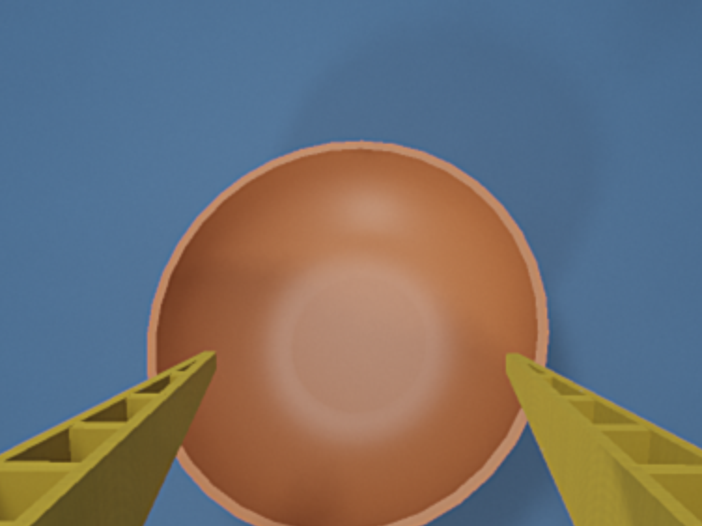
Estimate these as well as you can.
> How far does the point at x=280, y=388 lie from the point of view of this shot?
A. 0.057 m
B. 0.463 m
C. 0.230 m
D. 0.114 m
C.
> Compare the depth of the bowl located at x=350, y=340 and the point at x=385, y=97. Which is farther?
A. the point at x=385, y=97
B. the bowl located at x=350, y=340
A.
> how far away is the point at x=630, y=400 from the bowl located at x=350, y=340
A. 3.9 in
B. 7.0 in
A.
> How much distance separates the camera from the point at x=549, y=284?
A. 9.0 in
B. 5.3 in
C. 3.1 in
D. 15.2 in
A.
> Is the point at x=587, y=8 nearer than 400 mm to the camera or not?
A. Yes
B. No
A.
